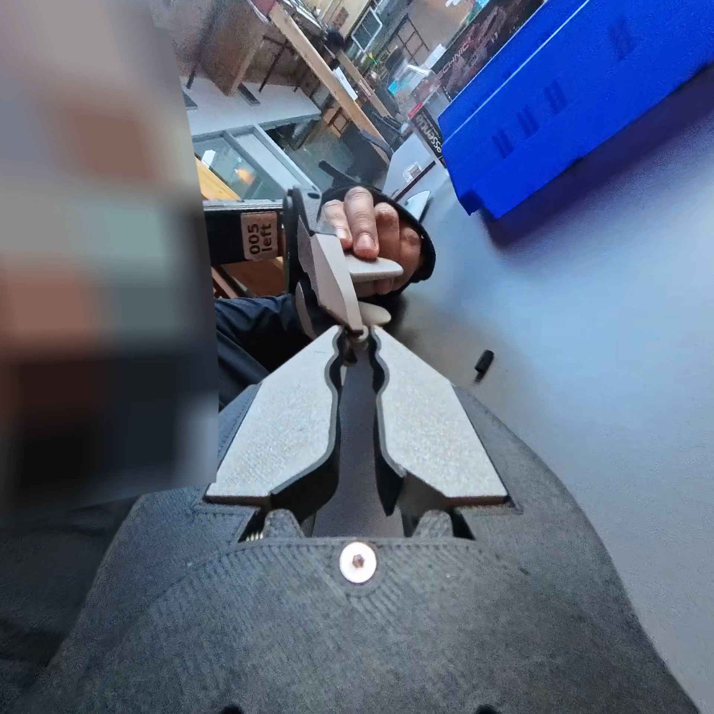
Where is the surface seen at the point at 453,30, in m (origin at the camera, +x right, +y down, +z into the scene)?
(1.594, -5.391, 4.949)

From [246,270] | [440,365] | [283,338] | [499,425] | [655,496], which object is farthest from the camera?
[246,270]

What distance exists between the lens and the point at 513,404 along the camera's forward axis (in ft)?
0.598

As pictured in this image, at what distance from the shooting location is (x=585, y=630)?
0.140 ft

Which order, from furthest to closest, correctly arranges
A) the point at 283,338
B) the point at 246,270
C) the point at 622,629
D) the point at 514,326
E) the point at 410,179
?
1. the point at 246,270
2. the point at 410,179
3. the point at 283,338
4. the point at 514,326
5. the point at 622,629

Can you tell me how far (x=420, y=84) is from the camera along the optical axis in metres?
0.475

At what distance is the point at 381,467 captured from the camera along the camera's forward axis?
0.246 feet

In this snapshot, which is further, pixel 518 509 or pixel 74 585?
pixel 74 585

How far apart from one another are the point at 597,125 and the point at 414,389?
0.337 meters

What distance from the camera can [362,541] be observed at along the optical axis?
5.3 centimetres

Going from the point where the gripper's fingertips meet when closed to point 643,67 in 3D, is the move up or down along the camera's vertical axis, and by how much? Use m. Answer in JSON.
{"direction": "up", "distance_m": 0.214}

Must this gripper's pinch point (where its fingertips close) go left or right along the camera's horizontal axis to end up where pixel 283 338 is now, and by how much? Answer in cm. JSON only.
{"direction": "left", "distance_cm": 11.8}

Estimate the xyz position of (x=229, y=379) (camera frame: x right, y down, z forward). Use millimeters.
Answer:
(-169, 30, 397)

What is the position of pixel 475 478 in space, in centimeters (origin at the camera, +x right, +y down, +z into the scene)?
(2.7, 2.7, 6.8)

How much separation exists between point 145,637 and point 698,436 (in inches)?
6.94

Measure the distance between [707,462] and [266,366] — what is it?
45.4cm

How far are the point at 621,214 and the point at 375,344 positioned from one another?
0.220 metres

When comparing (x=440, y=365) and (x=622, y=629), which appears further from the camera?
(x=440, y=365)

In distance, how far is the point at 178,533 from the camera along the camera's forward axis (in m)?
0.057

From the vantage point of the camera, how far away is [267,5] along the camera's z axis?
368.9cm

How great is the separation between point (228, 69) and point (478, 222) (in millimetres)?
5907

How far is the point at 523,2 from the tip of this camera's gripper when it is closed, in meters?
0.860

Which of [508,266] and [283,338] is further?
[283,338]

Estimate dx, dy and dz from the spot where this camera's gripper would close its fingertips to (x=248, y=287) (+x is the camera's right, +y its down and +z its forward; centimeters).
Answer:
(-40.0, -24.3, 95.3)

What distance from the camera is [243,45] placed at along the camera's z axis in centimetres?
410.3

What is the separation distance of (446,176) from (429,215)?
13.9 centimetres

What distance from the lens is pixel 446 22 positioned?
16.391 ft
